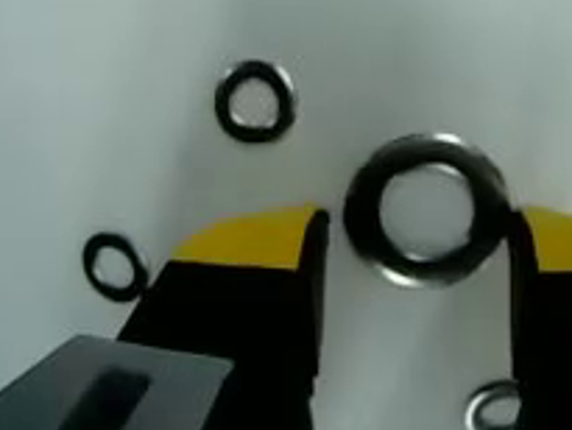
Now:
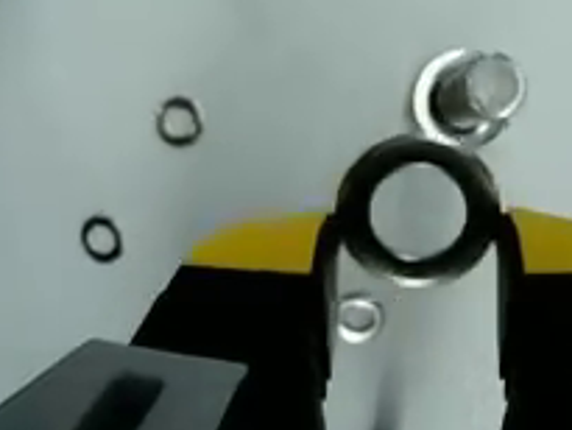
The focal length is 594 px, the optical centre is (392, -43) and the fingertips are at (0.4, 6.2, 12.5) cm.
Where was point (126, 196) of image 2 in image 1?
[149, 209]
